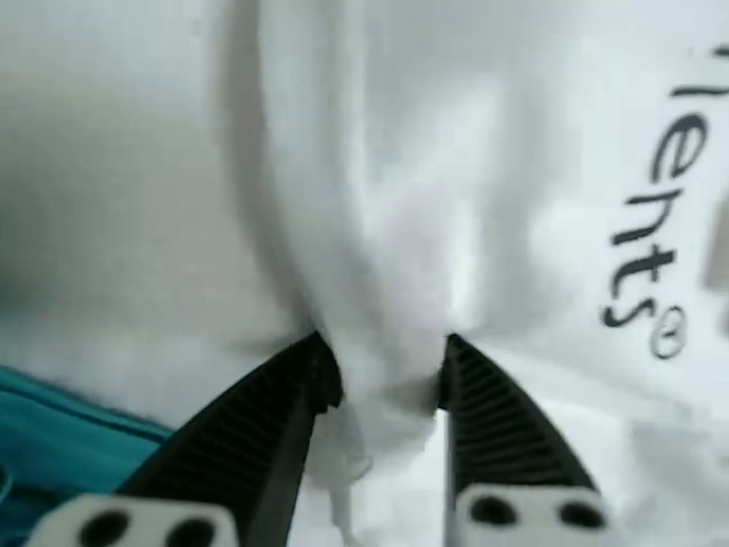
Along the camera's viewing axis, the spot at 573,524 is 7.5 centimeters out.
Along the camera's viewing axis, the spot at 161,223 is 9.6 centimeters out.
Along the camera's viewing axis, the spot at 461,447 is 9.0 centimeters out.
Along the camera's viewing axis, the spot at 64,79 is 8.2 centimeters out.
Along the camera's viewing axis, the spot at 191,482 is 8.3 centimeters out.
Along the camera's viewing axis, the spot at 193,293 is 10.5 centimeters out.
